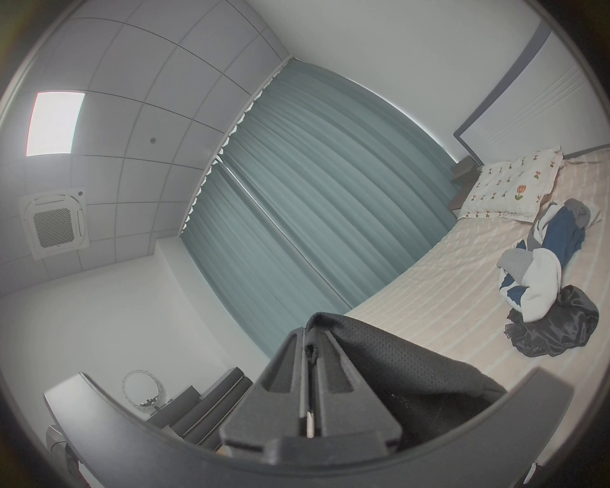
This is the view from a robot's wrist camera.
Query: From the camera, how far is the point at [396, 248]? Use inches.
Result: Roughly 54.5 in from the viewpoint.
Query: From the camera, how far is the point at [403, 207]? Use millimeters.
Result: It's about 1310 mm away.
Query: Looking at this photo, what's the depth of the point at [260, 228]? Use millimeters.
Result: The point at [260, 228] sits about 1891 mm away.
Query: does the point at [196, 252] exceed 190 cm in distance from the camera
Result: Yes
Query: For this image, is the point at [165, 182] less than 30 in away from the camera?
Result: No
